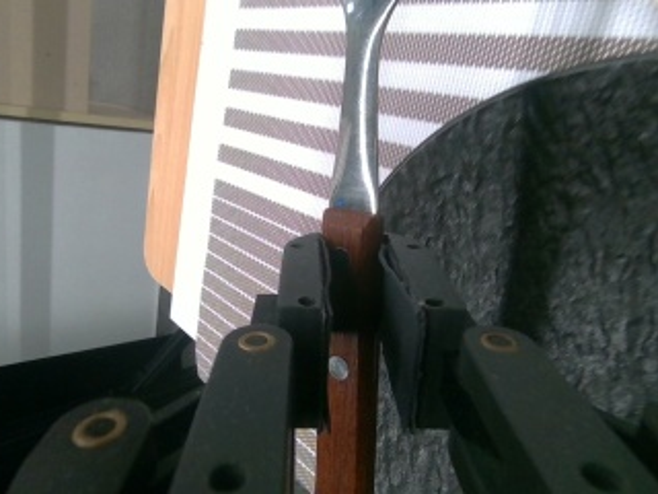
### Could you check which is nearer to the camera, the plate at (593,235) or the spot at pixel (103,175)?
The plate at (593,235)

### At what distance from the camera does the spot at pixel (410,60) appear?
Approximately 0.188 meters

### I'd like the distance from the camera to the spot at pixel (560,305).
Approximately 0.150 meters

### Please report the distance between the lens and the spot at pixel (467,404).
Approximately 0.069 meters

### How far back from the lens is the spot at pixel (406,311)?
Approximately 0.084 meters

